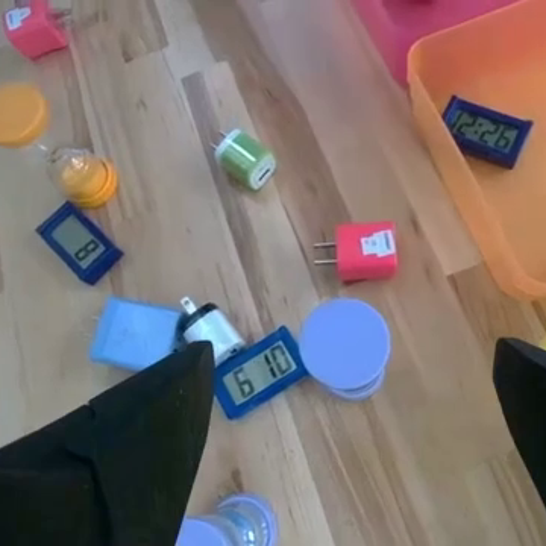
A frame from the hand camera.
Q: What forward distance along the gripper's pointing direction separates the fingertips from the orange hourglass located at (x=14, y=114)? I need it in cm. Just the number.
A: 22.6
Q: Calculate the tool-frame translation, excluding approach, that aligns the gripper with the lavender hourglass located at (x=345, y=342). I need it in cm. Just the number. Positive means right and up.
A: (0.3, -5.8)
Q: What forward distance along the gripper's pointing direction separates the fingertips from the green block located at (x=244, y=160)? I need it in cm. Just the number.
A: 26.6
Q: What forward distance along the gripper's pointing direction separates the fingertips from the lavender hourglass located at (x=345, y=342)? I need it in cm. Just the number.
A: 11.3
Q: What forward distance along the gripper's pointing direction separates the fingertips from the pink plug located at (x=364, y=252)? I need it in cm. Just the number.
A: 20.8
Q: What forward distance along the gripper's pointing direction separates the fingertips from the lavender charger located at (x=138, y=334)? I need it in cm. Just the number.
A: 19.5
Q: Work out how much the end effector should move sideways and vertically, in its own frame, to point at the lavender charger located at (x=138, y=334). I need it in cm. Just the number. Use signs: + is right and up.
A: (-13.0, -9.7)
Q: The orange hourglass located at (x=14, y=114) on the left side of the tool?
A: Yes
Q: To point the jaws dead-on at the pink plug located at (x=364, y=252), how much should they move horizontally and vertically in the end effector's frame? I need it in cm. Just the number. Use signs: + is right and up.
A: (2.0, -4.4)
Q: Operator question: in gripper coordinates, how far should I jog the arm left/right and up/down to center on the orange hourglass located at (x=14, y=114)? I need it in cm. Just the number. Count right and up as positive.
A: (-20.2, 4.1)
